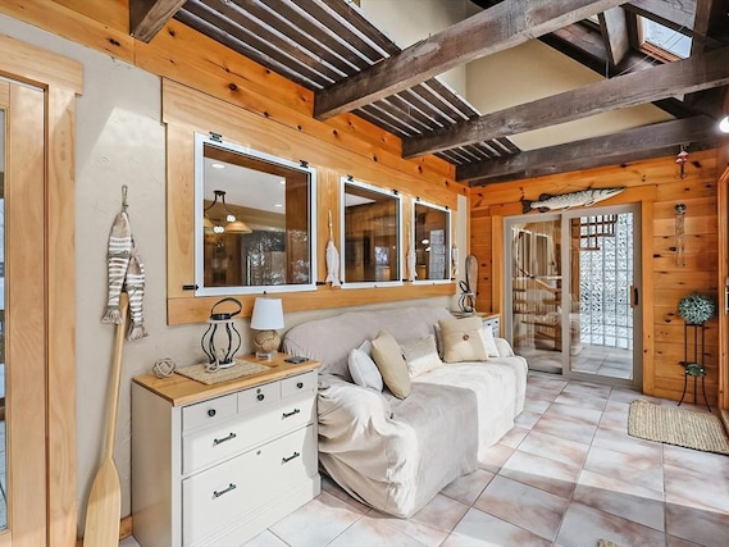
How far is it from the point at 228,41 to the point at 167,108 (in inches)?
23.9

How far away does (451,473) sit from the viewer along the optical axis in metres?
2.34

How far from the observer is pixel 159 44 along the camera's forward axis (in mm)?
2038

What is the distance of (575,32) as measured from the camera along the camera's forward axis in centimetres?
348

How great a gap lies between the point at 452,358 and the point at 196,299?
2321mm

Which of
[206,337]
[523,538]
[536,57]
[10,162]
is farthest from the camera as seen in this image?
[536,57]

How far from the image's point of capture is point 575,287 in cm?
478

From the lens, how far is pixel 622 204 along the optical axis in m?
4.38

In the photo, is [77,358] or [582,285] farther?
[582,285]

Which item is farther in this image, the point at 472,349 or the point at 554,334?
the point at 554,334

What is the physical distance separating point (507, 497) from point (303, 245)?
2.16 meters

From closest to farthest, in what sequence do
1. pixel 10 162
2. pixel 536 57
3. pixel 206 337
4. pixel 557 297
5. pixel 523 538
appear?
pixel 10 162, pixel 523 538, pixel 206 337, pixel 536 57, pixel 557 297

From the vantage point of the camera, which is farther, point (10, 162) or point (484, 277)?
point (484, 277)

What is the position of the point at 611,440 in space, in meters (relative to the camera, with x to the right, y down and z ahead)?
(1.97, 1.33, 3.00)

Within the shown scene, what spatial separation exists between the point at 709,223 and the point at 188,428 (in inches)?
196

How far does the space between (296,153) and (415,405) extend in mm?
2003

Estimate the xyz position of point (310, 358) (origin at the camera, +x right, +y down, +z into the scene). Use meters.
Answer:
(-0.38, 0.59, 2.56)

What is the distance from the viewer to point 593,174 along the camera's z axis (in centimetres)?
450

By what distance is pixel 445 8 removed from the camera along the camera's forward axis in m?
3.97

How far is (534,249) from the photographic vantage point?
5.13 m

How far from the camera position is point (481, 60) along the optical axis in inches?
174

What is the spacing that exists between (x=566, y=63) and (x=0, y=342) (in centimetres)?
515

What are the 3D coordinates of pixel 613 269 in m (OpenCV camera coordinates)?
(3.00, -0.05, 4.53)
